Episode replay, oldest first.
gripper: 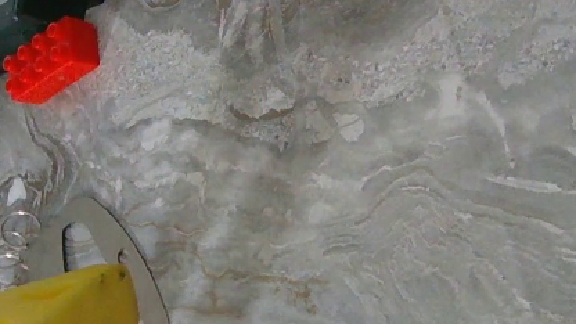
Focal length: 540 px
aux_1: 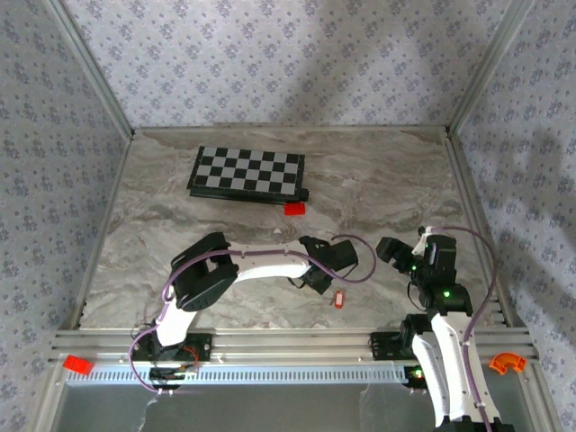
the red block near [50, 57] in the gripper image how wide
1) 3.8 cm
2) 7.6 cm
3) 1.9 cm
1) 3.8 cm
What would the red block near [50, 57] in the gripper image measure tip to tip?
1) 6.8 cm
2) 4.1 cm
1) 6.8 cm
